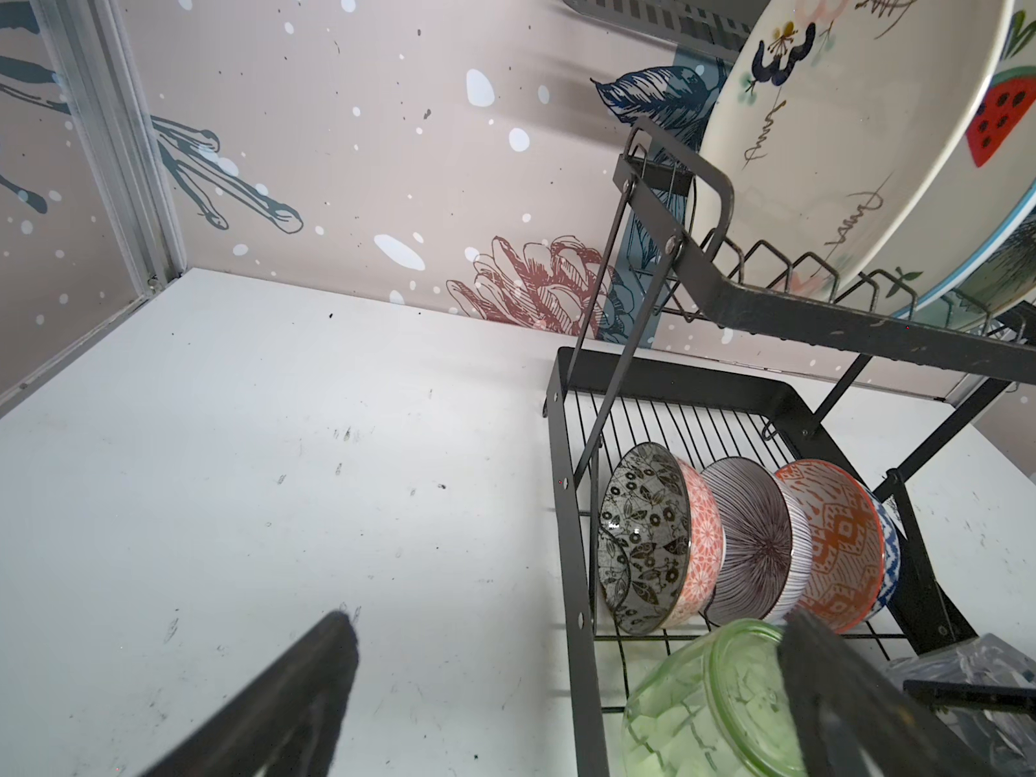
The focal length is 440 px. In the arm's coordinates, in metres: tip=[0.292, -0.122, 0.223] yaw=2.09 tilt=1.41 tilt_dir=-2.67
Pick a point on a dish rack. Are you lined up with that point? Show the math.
Dish rack: pixel (651, 414)
Spot straight below the gripper: below the picture
Error right in the picture ≈ 0.153 m
Error up in the picture ≈ 0.324 m
Picture right, in the arm's axes = (cos(yaw), sin(yaw)) = (cos(2.09), sin(2.09)) = (-0.496, 0.868)
Picture up, in the arm's axes = (-sin(yaw), cos(yaw)) = (-0.868, -0.496)
Move = error right · picture right + error up · picture up = 0.153 · (-0.496, 0.868) + 0.324 · (-0.868, -0.496) = (-0.357, -0.028) m
Goal = tip + move = (0.292, -0.122) + (-0.357, -0.028) = (-0.065, -0.150) m
Length of the move = √((-0.357)² + (-0.028)²) = 0.358 m
Lined up (within 0.02 m)? 0.358 ≥ 0.02, so no
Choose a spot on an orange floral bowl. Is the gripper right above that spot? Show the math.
Orange floral bowl: pixel (849, 557)
Spot straight below the gripper: below the picture
Error right in the picture ≈ 0.234 m
Error up in the picture ≈ 0.125 m
Picture right, in the arm's axes = (cos(yaw), sin(yaw)) = (cos(2.09), sin(2.09)) = (-0.496, 0.868)
Picture up, in the arm's axes = (-sin(yaw), cos(yaw)) = (-0.868, -0.496)
Move = error right · picture right + error up · picture up = 0.234 · (-0.496, 0.868) + 0.125 · (-0.868, -0.496) = (-0.225, 0.141) m
Goal = tip + move = (0.292, -0.122) + (-0.225, 0.141) = (0.067, 0.019) m
Length of the move = √((-0.225)² + 0.141²) = 0.266 m
Lined up (within 0.02 m)? 0.266 ≥ 0.02, so no
